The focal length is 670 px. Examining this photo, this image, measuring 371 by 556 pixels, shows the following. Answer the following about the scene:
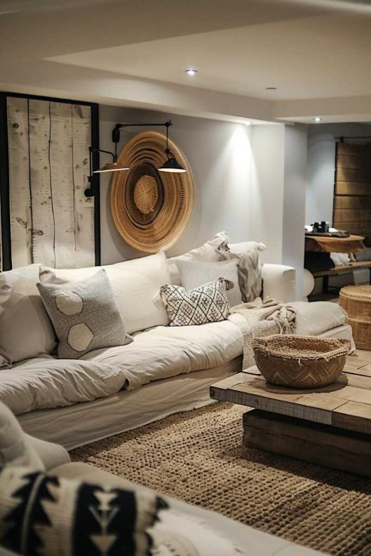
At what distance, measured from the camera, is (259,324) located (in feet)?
15.4

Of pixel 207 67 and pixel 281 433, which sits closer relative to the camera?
pixel 281 433

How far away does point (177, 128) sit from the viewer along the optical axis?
5543mm

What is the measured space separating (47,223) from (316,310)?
82.2 inches

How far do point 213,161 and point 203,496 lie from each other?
3537 mm

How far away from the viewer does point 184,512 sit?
1.70 m

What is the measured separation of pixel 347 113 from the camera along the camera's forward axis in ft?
18.3

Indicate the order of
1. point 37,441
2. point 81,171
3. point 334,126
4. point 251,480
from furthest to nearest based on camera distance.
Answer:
point 334,126
point 81,171
point 251,480
point 37,441

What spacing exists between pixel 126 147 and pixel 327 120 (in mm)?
2029

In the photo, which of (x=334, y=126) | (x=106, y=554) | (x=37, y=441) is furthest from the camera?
(x=334, y=126)

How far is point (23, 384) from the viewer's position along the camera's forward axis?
3.23 m

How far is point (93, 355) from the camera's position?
12.9ft

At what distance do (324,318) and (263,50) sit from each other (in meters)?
2.14

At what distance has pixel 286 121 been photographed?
20.0 ft

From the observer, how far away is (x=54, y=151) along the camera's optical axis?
4578 mm

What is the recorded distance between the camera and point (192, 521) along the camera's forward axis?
5.13 ft

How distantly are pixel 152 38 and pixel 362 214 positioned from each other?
21.9ft

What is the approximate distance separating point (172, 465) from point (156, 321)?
145 cm

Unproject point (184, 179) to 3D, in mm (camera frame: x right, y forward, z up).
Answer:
(-9, 5559, 818)

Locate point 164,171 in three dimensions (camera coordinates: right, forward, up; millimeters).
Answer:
(-167, 5410, 857)

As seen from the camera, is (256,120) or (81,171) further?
(256,120)

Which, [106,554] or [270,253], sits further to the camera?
[270,253]

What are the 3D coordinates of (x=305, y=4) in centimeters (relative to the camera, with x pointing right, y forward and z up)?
(43, 240, 98)
